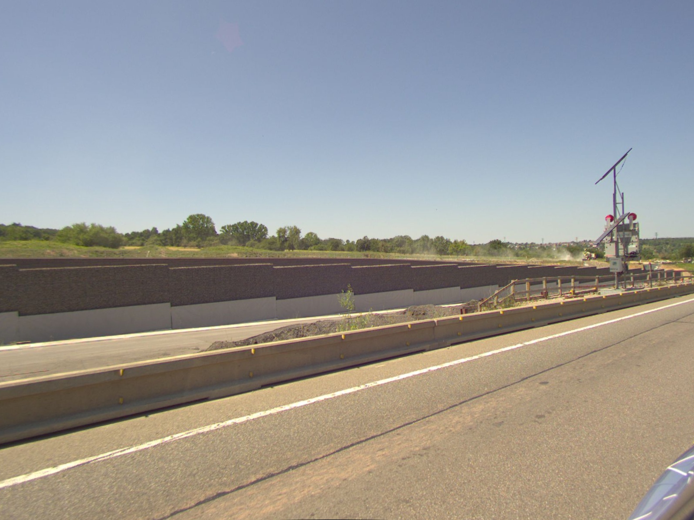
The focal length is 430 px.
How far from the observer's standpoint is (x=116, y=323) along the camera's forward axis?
32108 millimetres

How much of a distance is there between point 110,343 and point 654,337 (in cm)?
2626

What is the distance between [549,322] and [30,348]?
26928 millimetres

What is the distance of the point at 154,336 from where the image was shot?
2811 centimetres

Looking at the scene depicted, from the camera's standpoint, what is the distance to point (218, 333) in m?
29.1

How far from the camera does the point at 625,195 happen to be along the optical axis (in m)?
19.6

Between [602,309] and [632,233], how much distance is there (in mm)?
8978

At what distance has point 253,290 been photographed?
1573 inches

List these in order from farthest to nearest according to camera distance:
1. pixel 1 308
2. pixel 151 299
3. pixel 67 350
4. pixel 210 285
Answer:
pixel 210 285 > pixel 151 299 > pixel 1 308 > pixel 67 350

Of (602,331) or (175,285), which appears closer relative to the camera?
(602,331)

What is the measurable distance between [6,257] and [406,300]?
5779 centimetres

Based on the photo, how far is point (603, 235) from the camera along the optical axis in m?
19.2

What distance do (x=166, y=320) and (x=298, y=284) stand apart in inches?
521

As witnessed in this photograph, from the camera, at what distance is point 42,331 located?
29.1 metres

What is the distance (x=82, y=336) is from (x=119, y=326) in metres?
2.52

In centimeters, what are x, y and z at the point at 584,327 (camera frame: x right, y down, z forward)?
(535, 147, 987)

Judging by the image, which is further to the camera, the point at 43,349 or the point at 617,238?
the point at 43,349

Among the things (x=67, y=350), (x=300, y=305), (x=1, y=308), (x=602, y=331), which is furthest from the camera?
(x=300, y=305)

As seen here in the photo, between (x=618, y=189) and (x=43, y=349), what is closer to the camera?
(x=618, y=189)

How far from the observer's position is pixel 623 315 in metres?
11.9

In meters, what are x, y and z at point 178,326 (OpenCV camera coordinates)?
(-13.91, 5.23, 35.12)

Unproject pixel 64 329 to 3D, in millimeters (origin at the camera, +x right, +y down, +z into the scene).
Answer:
(-20008, 4745, 29992)

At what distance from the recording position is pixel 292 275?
42851 millimetres
